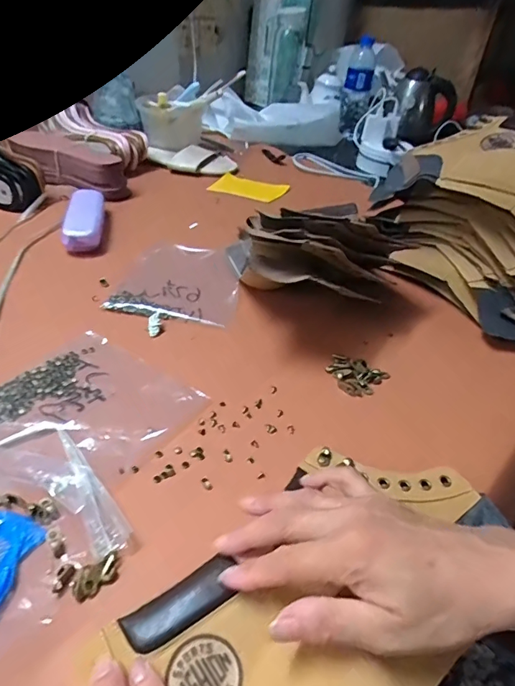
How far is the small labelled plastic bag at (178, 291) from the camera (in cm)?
52.8
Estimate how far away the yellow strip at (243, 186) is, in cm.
76.7
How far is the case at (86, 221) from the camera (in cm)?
61.0
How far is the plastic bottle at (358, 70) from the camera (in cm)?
107.5
